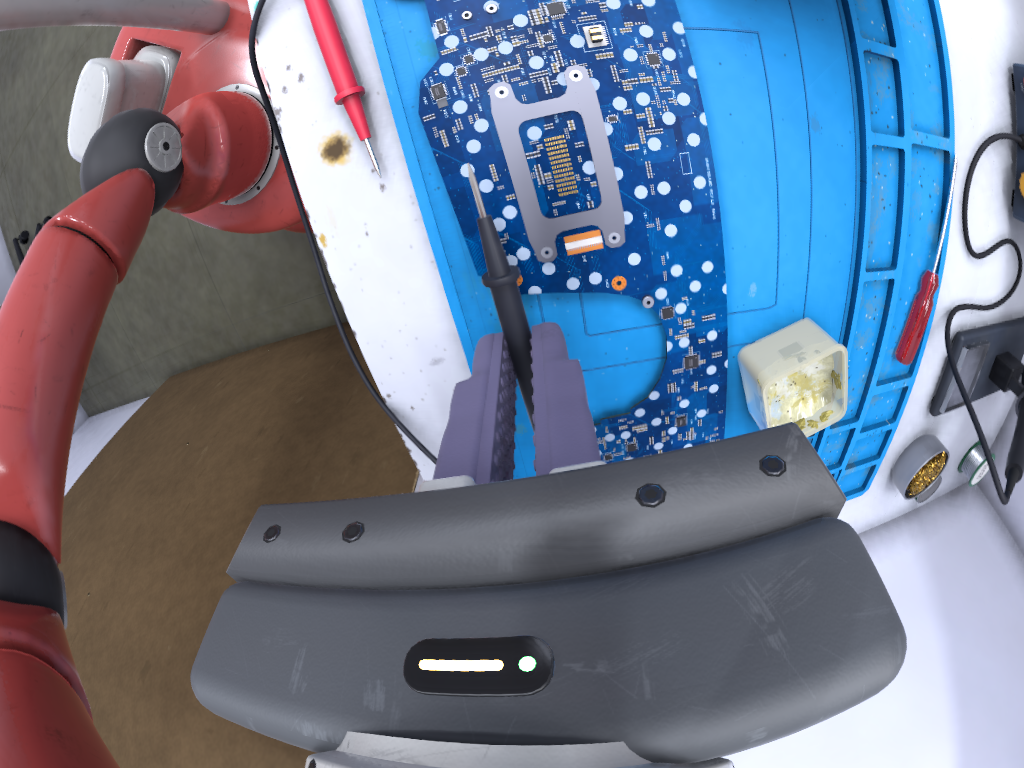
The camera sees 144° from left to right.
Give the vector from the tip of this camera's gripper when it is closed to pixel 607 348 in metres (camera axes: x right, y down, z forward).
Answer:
(0.041, -0.005, 0.039)

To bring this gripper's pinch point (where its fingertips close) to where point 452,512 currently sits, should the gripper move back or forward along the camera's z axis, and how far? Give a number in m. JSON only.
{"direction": "back", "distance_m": 0.088}

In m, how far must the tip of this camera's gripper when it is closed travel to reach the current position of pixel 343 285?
0.094

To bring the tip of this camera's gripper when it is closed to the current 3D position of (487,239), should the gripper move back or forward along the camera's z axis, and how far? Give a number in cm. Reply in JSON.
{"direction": "back", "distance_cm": 3.1}

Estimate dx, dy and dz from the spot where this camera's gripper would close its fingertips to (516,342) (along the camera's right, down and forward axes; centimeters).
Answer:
(-0.3, -0.2, -1.2)

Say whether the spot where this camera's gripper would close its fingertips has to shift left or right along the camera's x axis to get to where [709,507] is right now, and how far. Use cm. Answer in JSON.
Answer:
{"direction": "right", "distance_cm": 2.4}

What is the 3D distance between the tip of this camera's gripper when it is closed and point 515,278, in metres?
0.033

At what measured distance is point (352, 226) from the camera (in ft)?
0.532

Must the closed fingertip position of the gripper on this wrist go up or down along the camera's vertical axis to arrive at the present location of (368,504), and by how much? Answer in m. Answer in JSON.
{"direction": "down", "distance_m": 0.035}

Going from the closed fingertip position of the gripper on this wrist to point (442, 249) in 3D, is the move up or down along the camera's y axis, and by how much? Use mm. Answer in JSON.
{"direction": "up", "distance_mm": 45}

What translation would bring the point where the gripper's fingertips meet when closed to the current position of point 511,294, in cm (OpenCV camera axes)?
(-0.4, -1.7, -2.1)

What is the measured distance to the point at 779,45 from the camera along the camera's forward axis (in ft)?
0.337

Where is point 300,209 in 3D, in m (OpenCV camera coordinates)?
(-0.116, -0.096, 0.189)

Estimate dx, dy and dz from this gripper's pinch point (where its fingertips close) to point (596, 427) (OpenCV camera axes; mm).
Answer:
(41, 35, 61)

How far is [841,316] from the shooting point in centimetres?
17.2

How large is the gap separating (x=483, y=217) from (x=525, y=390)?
6.5 cm

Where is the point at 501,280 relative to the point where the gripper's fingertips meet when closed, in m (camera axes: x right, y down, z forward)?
(-0.008, -0.020, -0.027)

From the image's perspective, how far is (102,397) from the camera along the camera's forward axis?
122.6 cm
